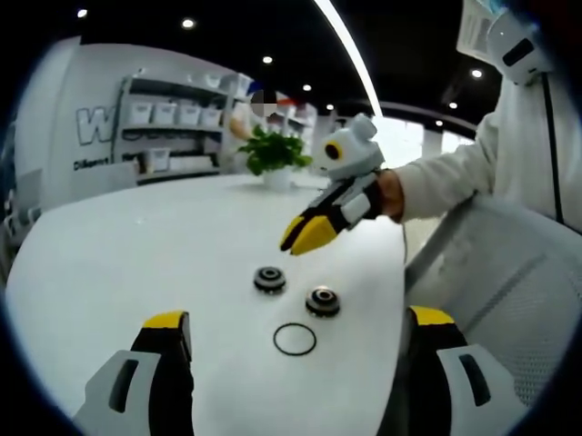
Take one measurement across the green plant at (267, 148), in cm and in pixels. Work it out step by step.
Actual span ≈ 26.9 cm
Edge pixels: (245, 153), (302, 142)
Apparent span = √((302 − 245)² + (153 − 142)²) = 58 px
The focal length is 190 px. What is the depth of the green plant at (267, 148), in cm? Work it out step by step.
Depth = focal length × actual span / apparent span = 190 × 26.9 / 58 = 88.1 cm
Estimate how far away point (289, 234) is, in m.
0.221
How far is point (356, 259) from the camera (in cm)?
34.8
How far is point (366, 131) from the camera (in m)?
0.209
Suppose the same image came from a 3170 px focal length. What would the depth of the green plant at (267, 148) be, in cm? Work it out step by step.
Depth = focal length × actual span / apparent span = 3170 × 26.9 / 58 = 1470.2 cm
